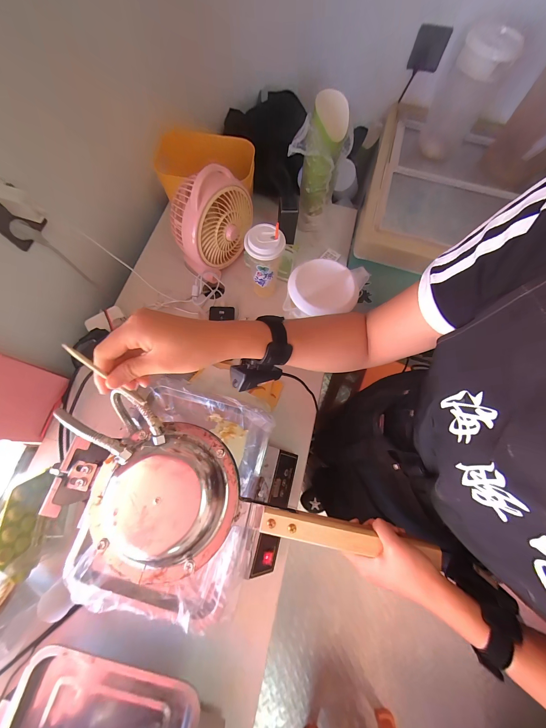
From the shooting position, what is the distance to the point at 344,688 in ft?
3.64

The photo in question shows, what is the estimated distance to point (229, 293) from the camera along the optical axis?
710 millimetres

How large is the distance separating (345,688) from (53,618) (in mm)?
1363

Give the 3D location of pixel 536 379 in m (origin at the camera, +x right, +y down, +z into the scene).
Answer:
(0.183, 0.011, 0.180)

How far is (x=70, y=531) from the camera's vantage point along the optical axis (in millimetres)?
543

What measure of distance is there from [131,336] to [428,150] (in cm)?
102.3

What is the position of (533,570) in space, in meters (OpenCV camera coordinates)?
(0.206, 0.164, 0.205)

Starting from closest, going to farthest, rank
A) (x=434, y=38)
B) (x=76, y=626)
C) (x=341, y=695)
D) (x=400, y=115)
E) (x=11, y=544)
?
(x=11, y=544)
(x=76, y=626)
(x=434, y=38)
(x=400, y=115)
(x=341, y=695)

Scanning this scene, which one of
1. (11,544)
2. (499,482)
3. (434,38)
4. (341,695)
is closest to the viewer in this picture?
(499,482)

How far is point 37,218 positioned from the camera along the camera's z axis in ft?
1.61

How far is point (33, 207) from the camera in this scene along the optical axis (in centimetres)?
47.4

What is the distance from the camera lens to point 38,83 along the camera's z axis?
2.054ft

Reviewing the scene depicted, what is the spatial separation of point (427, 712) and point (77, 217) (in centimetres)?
241.1

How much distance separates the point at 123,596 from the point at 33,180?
1.17 metres

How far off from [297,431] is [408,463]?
0.903ft

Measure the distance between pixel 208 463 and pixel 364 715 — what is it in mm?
1553

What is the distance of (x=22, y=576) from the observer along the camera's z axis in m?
0.44

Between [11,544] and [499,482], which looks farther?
[11,544]

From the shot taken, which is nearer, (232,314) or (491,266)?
(491,266)

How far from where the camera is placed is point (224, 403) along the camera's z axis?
0.52 meters

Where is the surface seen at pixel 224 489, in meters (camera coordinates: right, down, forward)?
(-0.066, 0.173, 0.358)

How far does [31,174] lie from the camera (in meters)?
0.81

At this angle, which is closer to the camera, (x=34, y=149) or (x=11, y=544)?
(x=11, y=544)
